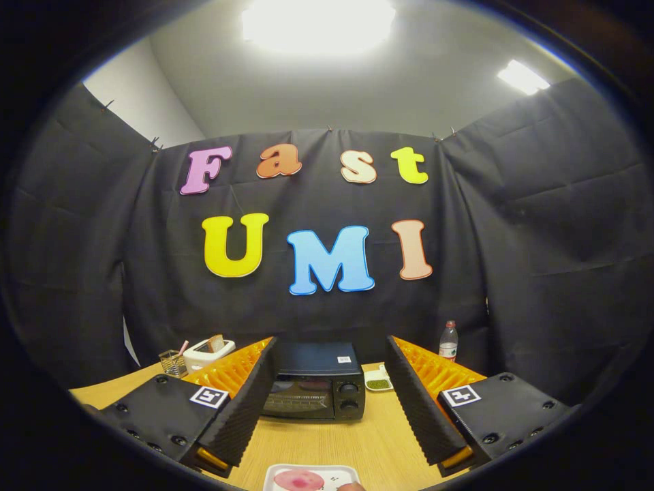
Question: How far away does the black toaster oven @ (315, 382) sit from the point where this was shot?
(A) 42 millimeters (B) 175 millimeters (C) 356 millimeters (D) 86 millimeters
Answer: (C)

Question: Depth to the point at (208, 275), please.
(A) 859 millimeters (B) 1293 millimeters
Answer: (A)

Question: Say the depth of the point at (376, 269).
(A) 491 millimeters (B) 908 millimeters (C) 265 millimeters
Answer: (B)

Question: Guess how far the point at (491, 128) is from the lens.
(A) 1440 millimeters (B) 774 millimeters
Answer: (B)

Question: How far into the scene is the point at (281, 215), counting from the camera?
(A) 441 millimeters (B) 965 millimeters (C) 92 millimeters (D) 202 millimeters
Answer: (B)

Question: Would you say the point at (172, 293) lies more than 400 millimeters from where the camera is?
(A) Yes (B) No
Answer: (A)

Question: Not the pixel distance, the real one: how far is the black toaster oven @ (315, 382) from the point at (208, 275)?
(A) 719 millimeters (B) 283 millimeters (C) 451 millimeters
Answer: (A)

Question: How far back from the lens is the point at (254, 237)?
(A) 570 millimeters (B) 925 millimeters
Answer: (B)

